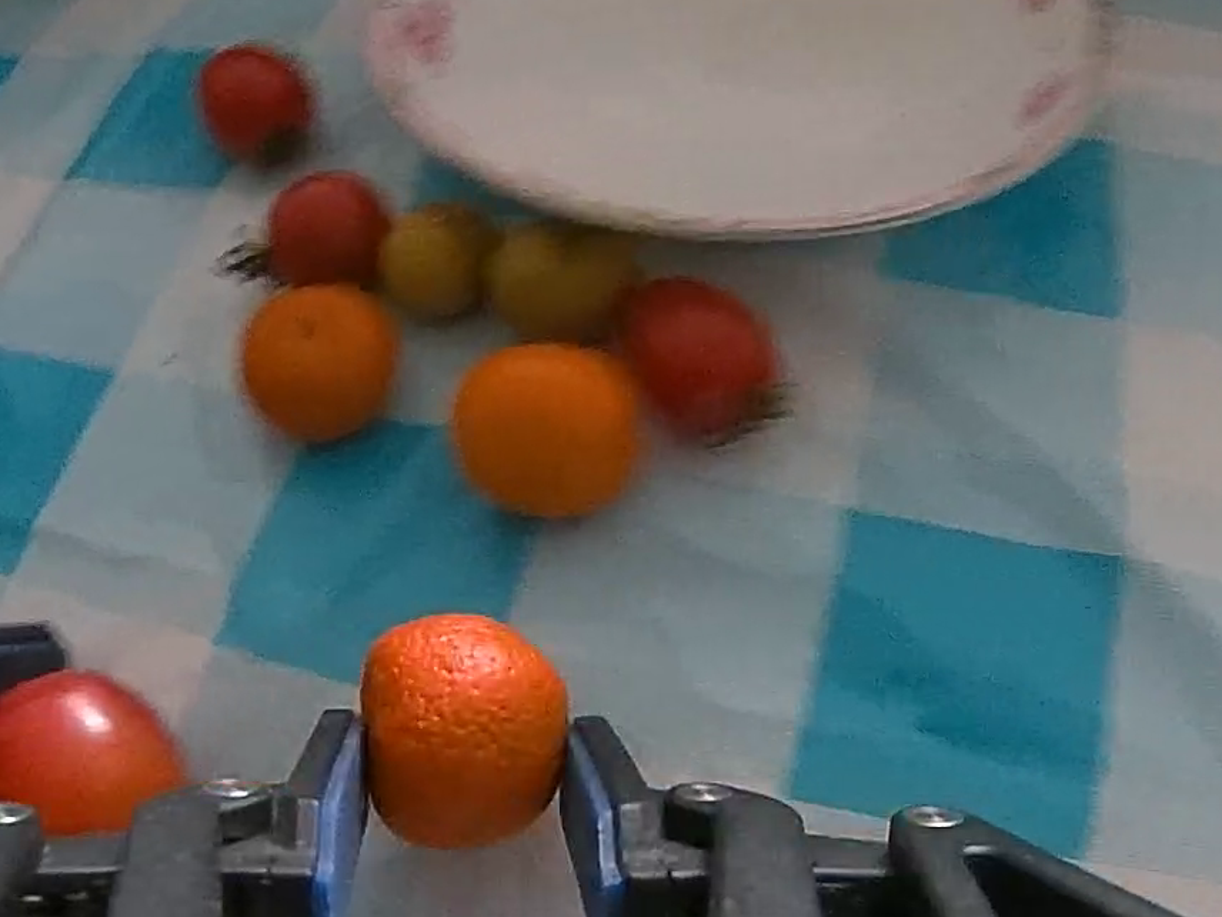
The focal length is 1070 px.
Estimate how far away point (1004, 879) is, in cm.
7.8
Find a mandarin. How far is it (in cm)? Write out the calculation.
Location: (467, 732)
Edges: (464, 614), (464, 849)
Span in the image = 849 - 614 = 235 px
Real span ≈ 3.1 cm
Depth = focal length * real span / span in the image = 1070 * 3.1 / 235 = 14.1 cm
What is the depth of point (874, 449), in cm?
19.5
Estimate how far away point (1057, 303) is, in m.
0.20
